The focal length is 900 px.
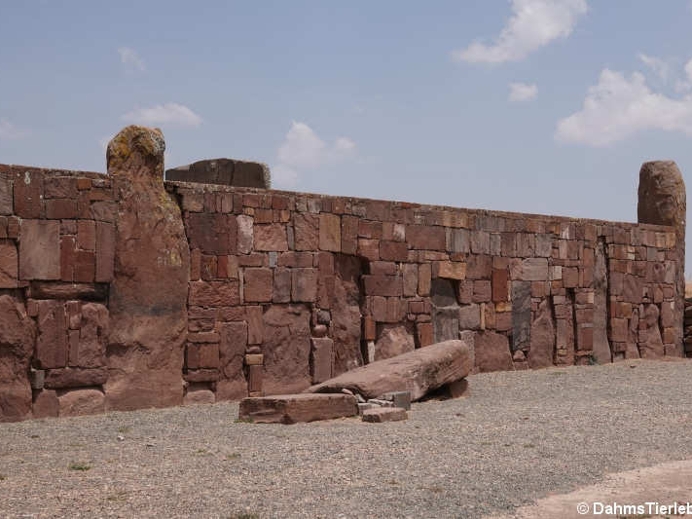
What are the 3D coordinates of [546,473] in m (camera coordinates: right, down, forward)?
(1.50, 1.60, 6.71)

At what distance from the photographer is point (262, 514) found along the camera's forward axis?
5527 mm

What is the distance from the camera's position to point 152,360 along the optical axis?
34.1 feet

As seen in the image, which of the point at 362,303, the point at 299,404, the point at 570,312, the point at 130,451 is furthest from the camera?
the point at 570,312

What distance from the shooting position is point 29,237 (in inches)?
374

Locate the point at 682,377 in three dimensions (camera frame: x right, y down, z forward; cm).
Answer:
(523, 183, 1391)

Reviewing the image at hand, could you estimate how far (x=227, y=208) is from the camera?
1103cm

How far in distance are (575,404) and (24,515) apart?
6900 mm

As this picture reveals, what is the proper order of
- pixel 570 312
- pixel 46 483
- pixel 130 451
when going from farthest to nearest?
pixel 570 312
pixel 130 451
pixel 46 483

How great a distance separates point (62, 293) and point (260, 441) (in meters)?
3.15

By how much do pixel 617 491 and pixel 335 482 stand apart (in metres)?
1.95

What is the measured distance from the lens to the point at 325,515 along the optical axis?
552cm

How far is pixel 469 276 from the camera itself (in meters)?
13.9

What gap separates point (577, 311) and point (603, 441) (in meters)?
7.80

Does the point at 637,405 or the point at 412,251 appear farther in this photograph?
the point at 412,251

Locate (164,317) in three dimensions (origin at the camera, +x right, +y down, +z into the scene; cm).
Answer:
(-211, 68, 1050)

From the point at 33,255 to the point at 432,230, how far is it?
6.05 m

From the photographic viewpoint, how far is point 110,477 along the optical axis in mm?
6542

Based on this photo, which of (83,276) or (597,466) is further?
(83,276)

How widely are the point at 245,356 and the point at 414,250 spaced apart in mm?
3288

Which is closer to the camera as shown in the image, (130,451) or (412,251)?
(130,451)

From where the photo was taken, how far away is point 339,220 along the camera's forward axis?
40.0 feet

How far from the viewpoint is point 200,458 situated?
7.23 metres
